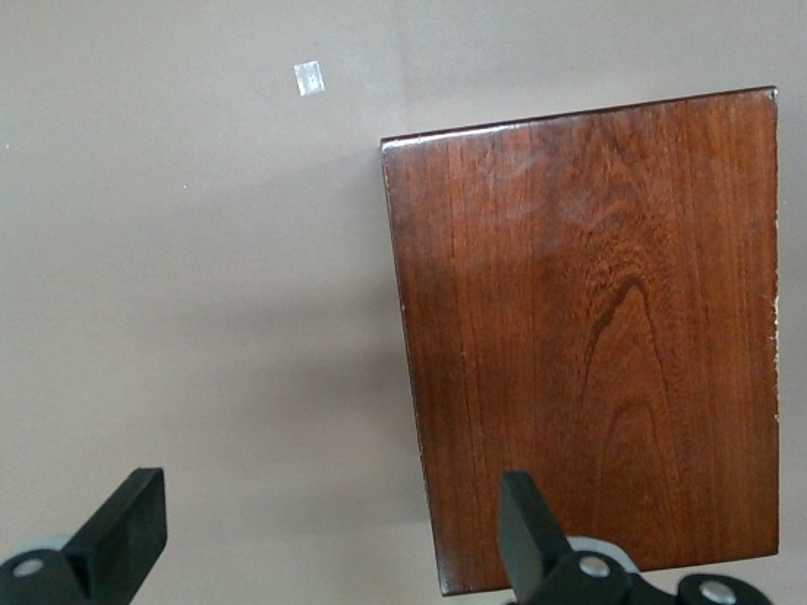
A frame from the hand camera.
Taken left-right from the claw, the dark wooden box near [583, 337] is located 16 cm to the right.
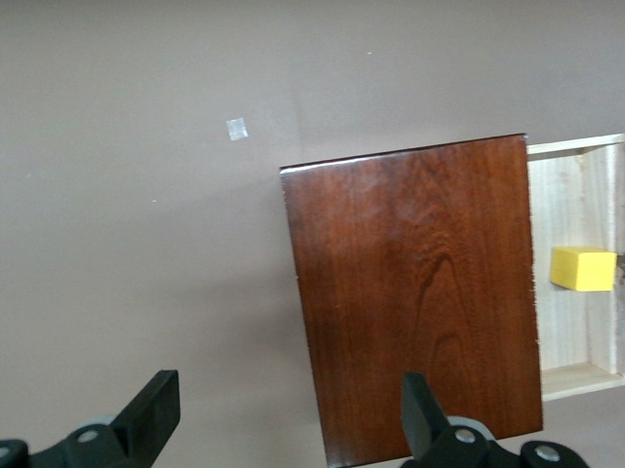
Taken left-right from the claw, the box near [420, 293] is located 12 cm to the right.
